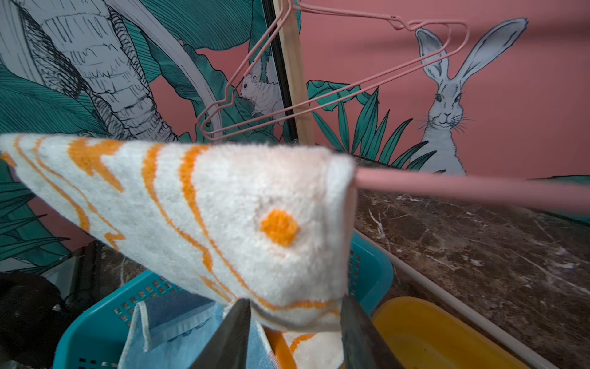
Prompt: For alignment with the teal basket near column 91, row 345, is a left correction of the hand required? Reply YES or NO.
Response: YES.

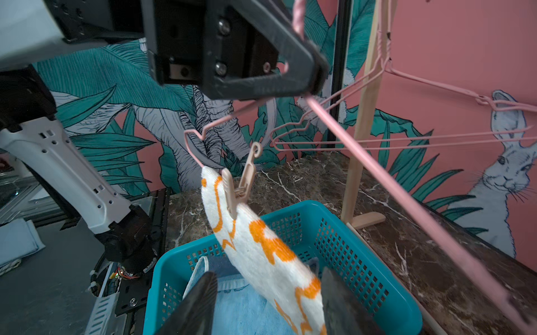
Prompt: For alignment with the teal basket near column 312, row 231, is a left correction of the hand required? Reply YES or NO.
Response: NO.

